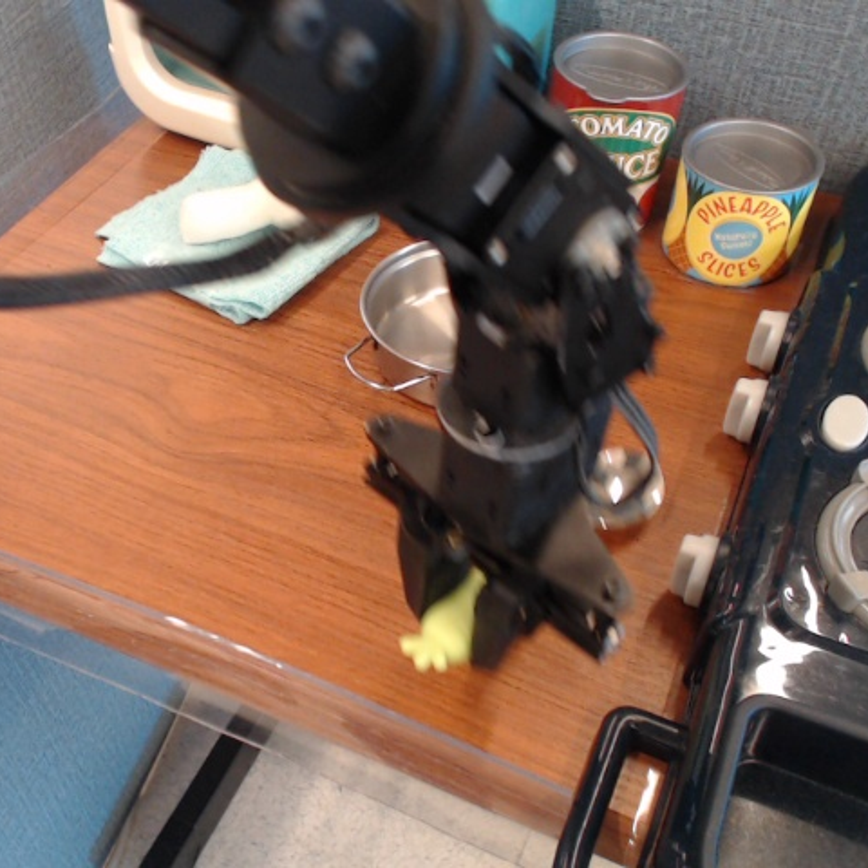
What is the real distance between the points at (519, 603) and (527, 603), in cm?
0.2
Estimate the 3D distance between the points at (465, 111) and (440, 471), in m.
0.178
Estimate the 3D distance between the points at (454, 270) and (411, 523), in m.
0.098
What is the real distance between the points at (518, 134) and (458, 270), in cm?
7.3
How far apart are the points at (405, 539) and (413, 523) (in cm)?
0.9
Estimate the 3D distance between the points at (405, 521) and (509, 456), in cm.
7.0
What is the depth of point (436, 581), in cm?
37.3
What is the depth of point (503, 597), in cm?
33.3
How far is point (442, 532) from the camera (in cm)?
35.3
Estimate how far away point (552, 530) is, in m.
0.330
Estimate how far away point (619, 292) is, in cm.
25.9
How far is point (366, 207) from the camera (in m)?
0.187
